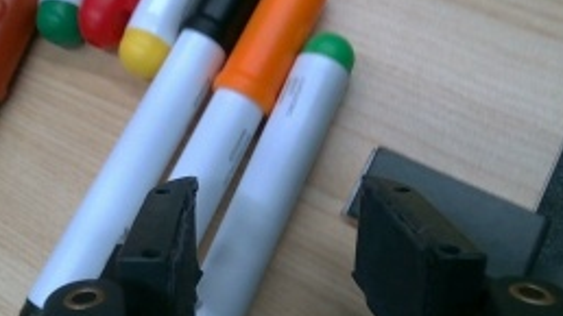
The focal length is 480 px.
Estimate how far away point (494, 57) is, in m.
0.131
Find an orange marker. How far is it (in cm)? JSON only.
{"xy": [252, 77], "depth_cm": 12.4}
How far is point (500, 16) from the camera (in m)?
0.134
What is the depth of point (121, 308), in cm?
6.3
